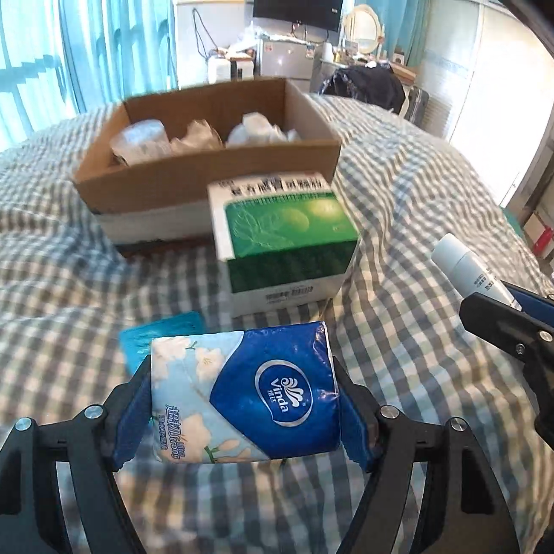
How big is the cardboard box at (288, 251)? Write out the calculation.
Physical size ≈ 10.0 cm
Endpoints: (275, 176), (298, 304)
Size in the image = sqrt((298 - 275)^2 + (304 - 176)^2) = 130 px
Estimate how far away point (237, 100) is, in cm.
27.2
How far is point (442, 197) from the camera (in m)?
0.249
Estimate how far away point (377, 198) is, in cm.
26.8
